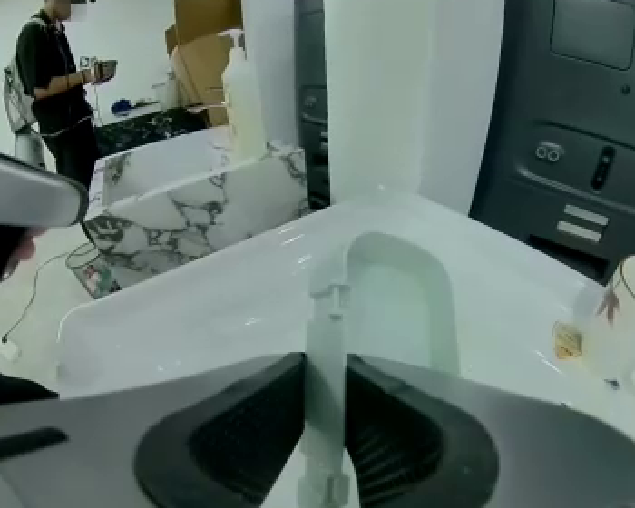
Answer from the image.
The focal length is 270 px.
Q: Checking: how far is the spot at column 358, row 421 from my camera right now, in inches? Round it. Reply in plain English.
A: Somewhere near 4 inches.
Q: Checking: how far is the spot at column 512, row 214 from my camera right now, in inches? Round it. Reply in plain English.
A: Somewhere near 21 inches.
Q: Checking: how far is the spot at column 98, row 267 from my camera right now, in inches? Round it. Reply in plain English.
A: Somewhere near 50 inches.
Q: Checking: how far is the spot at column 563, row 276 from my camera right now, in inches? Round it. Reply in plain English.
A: Somewhere near 9 inches.
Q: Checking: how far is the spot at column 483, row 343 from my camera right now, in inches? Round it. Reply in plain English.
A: Somewhere near 9 inches.
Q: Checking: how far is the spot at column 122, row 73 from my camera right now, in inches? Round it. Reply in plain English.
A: Somewhere near 93 inches.
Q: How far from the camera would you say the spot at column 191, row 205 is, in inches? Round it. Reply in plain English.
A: Maybe 19 inches.
